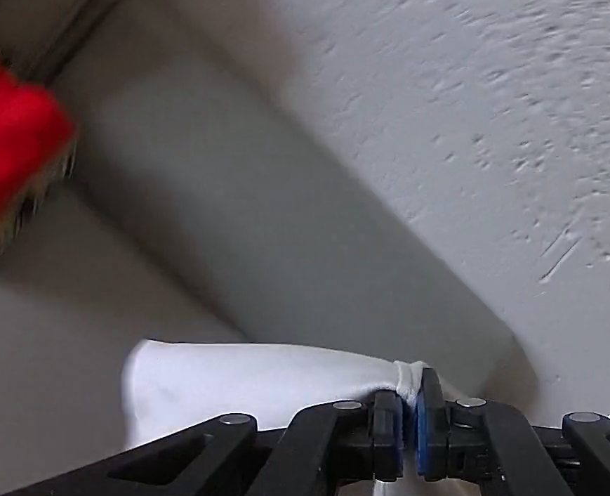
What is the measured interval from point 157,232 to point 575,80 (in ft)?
2.208

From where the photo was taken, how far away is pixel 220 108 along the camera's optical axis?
75.6 centimetres

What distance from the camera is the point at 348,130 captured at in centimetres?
81.9

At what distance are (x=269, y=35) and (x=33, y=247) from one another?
1.567 feet

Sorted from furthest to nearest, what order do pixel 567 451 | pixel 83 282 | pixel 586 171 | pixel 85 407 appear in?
pixel 586 171
pixel 83 282
pixel 85 407
pixel 567 451

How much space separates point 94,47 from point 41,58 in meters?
0.091

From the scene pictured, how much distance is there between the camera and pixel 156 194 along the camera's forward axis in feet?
2.522

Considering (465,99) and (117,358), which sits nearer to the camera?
(117,358)

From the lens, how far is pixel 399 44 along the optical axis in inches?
29.07

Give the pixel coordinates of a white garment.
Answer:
(236, 381)

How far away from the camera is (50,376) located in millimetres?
511

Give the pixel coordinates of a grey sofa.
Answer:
(180, 185)

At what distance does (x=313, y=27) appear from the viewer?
76.4 cm

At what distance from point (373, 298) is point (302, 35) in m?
0.428

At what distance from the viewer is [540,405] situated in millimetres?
945

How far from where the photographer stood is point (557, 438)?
0.274 feet

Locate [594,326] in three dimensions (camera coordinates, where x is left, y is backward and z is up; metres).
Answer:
(-0.525, -0.842, -0.147)

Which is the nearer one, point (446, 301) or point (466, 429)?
point (466, 429)

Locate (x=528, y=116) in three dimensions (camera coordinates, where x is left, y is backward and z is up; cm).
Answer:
(-33.5, -72.5, 20.3)
